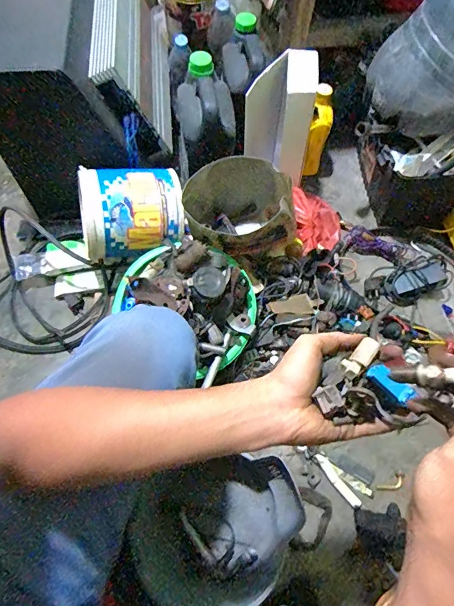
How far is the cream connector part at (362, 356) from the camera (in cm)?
38.1
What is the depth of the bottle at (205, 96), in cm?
83.5
